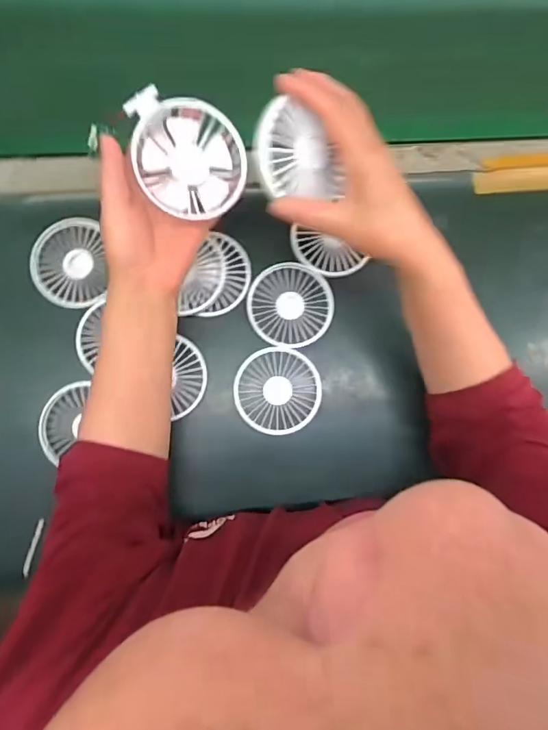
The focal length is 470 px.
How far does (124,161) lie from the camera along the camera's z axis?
37.3cm

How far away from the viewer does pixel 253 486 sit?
0.469 meters

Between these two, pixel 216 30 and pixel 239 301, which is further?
pixel 216 30

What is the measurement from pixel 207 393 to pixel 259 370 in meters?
0.059

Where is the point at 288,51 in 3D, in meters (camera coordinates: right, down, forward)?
(0.019, -0.435, 0.657)

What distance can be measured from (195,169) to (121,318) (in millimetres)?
143

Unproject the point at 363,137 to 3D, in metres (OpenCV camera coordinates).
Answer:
(0.064, -0.163, 0.340)

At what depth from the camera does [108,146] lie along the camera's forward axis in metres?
0.369

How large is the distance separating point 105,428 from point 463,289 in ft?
1.034

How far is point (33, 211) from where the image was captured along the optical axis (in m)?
0.523

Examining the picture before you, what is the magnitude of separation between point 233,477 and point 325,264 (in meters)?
0.241

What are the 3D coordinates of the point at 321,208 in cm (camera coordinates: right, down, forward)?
(3.6, -11.8, 35.8)

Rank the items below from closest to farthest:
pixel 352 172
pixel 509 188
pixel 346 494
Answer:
pixel 352 172
pixel 346 494
pixel 509 188

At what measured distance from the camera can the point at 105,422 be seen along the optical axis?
395mm

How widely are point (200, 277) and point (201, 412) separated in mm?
138

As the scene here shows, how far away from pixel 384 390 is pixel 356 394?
2.9cm

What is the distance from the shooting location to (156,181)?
39.4 cm

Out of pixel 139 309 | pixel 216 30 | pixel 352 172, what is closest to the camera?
pixel 352 172

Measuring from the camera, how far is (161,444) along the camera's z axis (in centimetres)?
43.6

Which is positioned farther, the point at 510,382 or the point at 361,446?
the point at 361,446

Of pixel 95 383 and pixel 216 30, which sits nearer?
pixel 95 383

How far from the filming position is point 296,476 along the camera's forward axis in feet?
1.548

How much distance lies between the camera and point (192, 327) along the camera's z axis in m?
0.490
